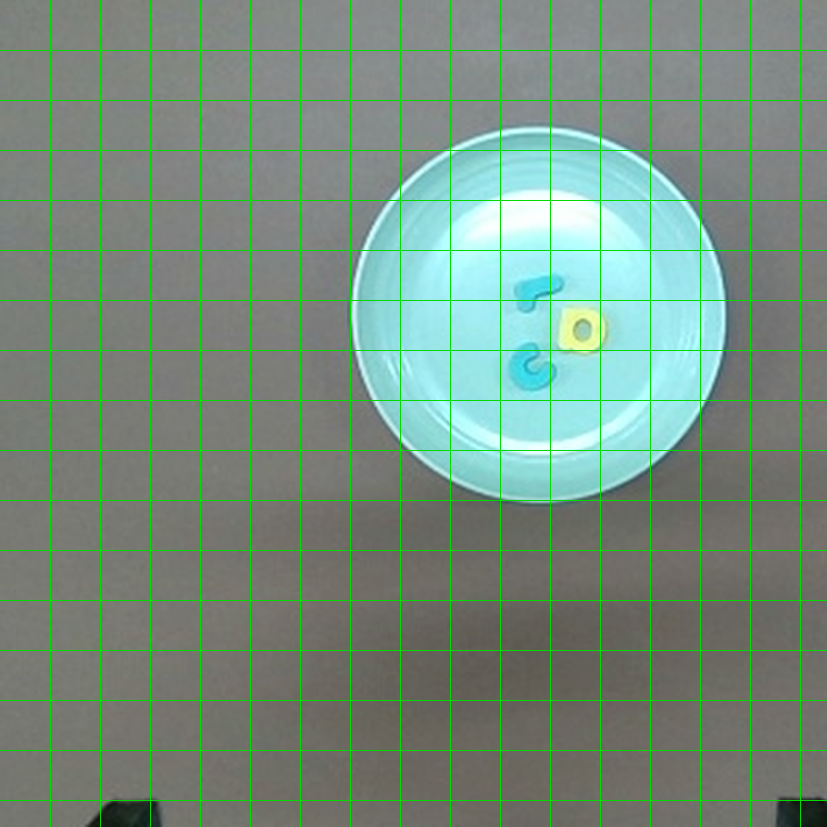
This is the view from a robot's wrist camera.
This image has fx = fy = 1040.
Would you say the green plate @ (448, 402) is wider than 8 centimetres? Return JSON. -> {"result": true}
